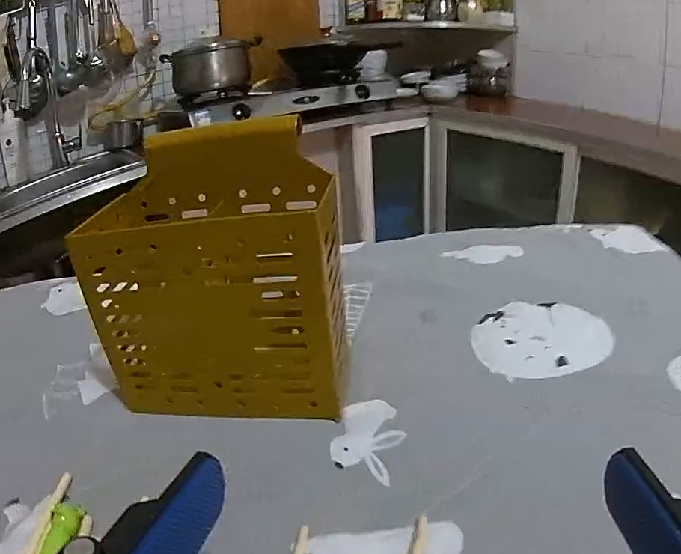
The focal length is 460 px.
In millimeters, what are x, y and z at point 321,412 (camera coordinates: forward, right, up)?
(270, -13, -81)

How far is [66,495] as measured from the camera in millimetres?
225

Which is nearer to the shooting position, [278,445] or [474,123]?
[278,445]

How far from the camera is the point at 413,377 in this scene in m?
0.30

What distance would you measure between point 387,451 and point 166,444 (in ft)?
0.46

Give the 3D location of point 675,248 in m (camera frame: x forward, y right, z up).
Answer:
(0.992, 0.880, 0.097)

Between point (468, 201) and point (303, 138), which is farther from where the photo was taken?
point (468, 201)

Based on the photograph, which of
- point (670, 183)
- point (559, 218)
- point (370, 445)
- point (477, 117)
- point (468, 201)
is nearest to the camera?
point (370, 445)

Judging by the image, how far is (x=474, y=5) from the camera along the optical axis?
1612mm

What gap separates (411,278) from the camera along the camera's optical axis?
0.41m

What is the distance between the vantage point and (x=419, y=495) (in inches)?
8.45

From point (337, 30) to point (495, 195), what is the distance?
1022 mm

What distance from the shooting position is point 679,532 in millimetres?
57

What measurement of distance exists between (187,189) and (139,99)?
1413mm

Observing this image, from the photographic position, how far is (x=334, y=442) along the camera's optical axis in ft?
0.83

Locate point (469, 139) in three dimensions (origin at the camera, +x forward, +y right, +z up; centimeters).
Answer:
(144.0, 41.3, 46.1)

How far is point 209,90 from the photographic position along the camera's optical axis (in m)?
1.24

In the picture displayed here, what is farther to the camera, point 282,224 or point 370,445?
point 370,445

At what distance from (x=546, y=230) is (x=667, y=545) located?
460mm

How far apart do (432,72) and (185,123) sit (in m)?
1.26

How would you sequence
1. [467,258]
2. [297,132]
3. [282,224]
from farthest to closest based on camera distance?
1. [467,258]
2. [297,132]
3. [282,224]

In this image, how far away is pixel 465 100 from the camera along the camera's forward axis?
1620mm

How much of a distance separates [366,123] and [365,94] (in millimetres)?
120
